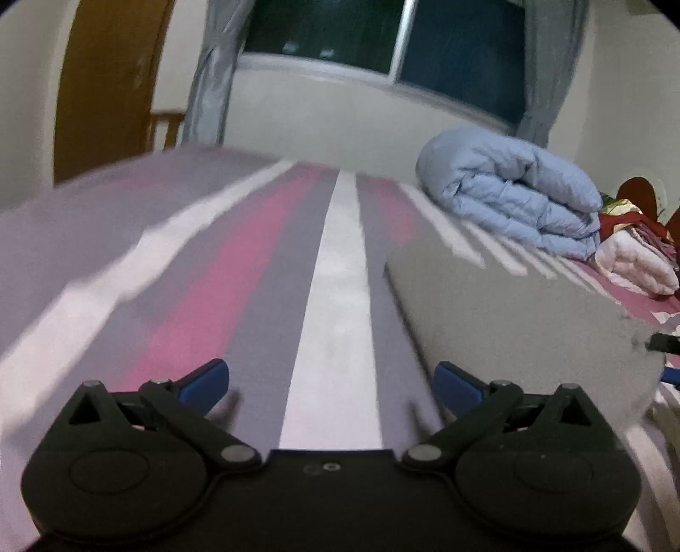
* **rolled blue duvet pixel:** column 510, row 191
* **the point at column 571, row 146 minus the point at column 485, row 391 depth:** 1274 millimeters
* **less depth (the point at column 114, row 246 vs the point at column 228, row 236):** The point at column 114, row 246
* **the wooden door camera depth:** 1118 millimeters
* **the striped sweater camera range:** No striped sweater in this image
* **striped bedsheet in view:** Y
